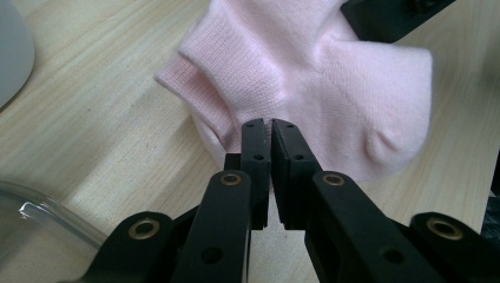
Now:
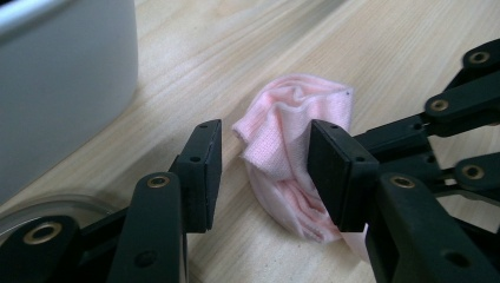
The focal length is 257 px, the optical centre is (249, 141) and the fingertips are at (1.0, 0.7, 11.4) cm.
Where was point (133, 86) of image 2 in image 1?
[32, 58]
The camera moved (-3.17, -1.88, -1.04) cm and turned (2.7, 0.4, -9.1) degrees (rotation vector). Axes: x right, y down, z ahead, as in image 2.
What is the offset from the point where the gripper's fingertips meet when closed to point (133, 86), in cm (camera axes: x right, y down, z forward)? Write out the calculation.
Match in image 1: (32, 58)
Lens distortion: small
Corrected for the turn = (32, 58) rotated by (-2.7, -0.4, 9.1) degrees = (47, 38)
Shift in x = 47 - 133 = -86 px
Pixels from centre = 47 - 249 = -202 px
Depth = (focal length * move right - pixels from centre * move ahead) / shift = (257 * (-3.17) - (-202) * (-1.04)) / (-86) = (-814.69 - 210.08) / (-86) = -1024.77 / (-86) = 11.9 cm
Right of the camera = (x - centre x) * depth / focal length = (133 - 249) * 11.9 / 257 = -5.4 cm
Down from the camera = (y - centre y) * depth / focal length = (86 - 141) * 11.9 / 257 = -2.5 cm
Offset = (right, down, depth) - fingertips = (-5.4, -2.5, 11.9) - (1.0, 0.7, 11.4) = (-6.4, -3.2, 0.5) cm
Is that point where the fingertips would close? no
